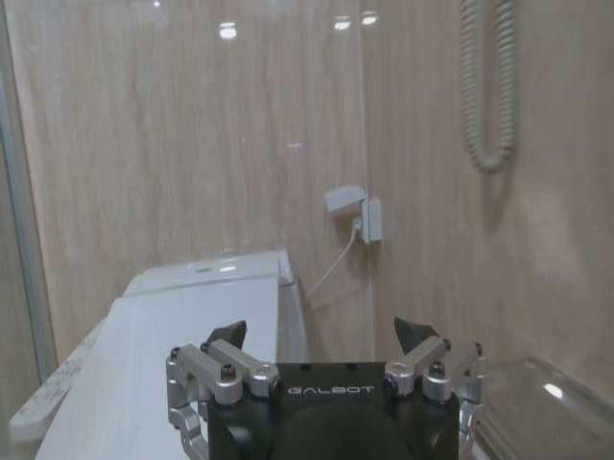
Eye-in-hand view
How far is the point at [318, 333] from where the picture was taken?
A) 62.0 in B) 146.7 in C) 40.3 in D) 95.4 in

C) 40.3 in

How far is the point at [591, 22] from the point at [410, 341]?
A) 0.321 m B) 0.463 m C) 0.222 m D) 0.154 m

A) 0.321 m

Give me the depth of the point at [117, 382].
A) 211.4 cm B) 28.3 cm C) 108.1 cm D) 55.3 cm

D) 55.3 cm

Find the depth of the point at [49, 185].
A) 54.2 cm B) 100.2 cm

B) 100.2 cm

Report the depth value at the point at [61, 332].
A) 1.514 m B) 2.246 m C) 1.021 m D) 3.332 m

C) 1.021 m

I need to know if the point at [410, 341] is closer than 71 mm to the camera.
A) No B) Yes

A) No

